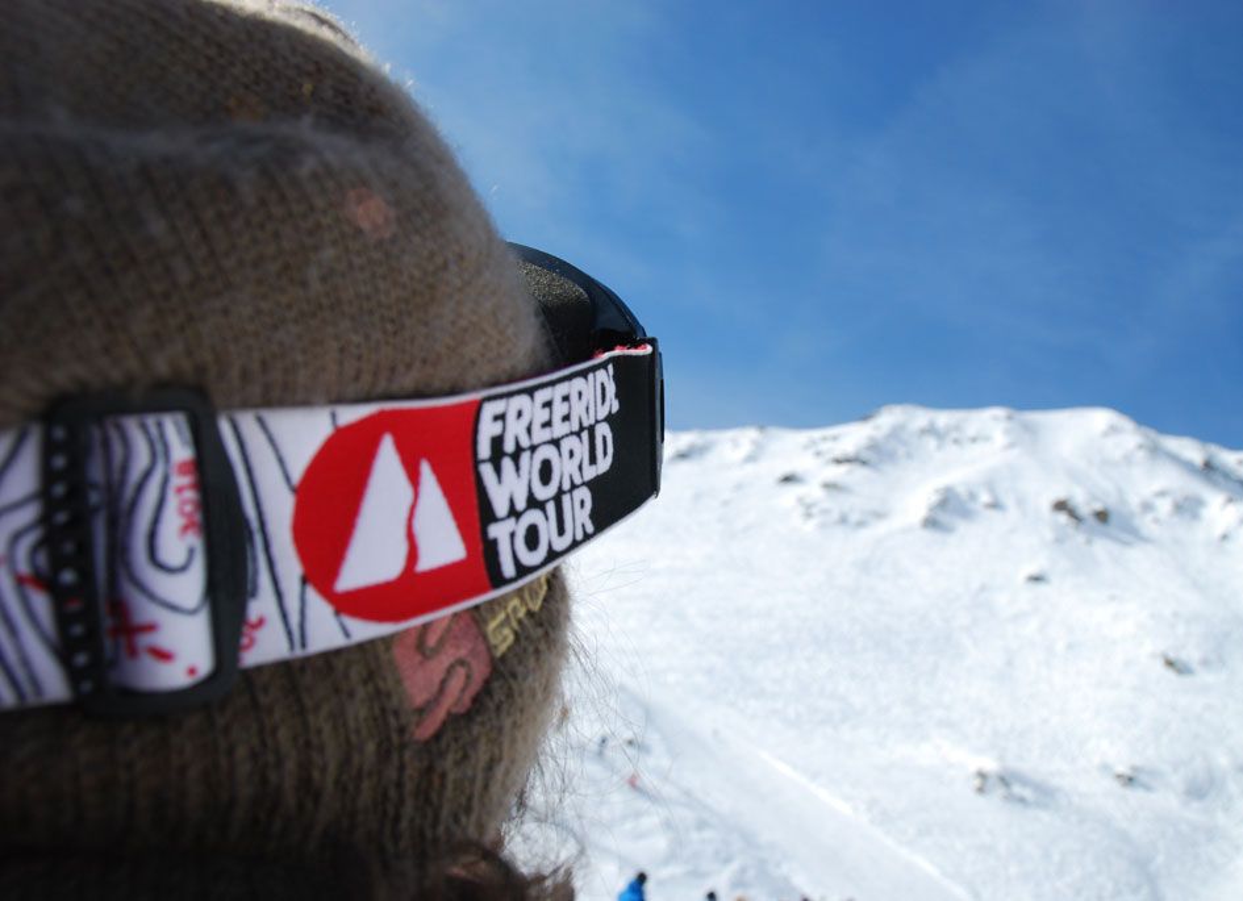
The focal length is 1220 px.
Query: Estimate the distance from the camera to the strap buckle at (86,554). Measure in centimeters. Use a full sentence.
Result: From the viewpoint of this photo, the strap buckle at (86,554) is 18.3 cm away.
Query: What would a ruler say the strap buckle at (86,554) is, lengthwise? Measure in centimeters. Use a full sentence.
Result: Along its longest axis, the strap buckle at (86,554) measures 4.9 cm.
Query: How wide is the strap buckle at (86,554), for grasping purposes? Measure in centimeters. Use a full sentence.
Result: In reality, the strap buckle at (86,554) is 3.0 cm wide.
